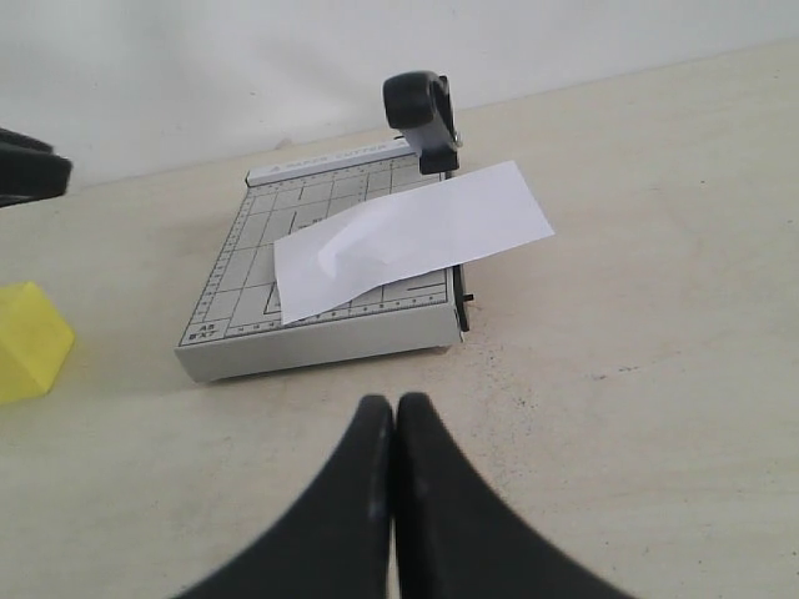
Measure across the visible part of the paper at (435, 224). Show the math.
Real size ≈ 17.5 cm
Edge pixels: (277, 279), (530, 193)
Apparent size = √((530 − 277)² + (279 − 193)²) = 267 px
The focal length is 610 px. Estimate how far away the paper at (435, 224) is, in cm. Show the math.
Depth = focal length × real size ÷ apparent size = 610 × 17.5 ÷ 267 = 40.0 cm
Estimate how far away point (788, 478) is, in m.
0.266
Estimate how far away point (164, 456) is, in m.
0.370
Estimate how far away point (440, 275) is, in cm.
37.8
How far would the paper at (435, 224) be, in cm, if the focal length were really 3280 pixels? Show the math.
Depth = focal length × real size ÷ apparent size = 3280 × 17.5 ÷ 267 = 215.0 cm
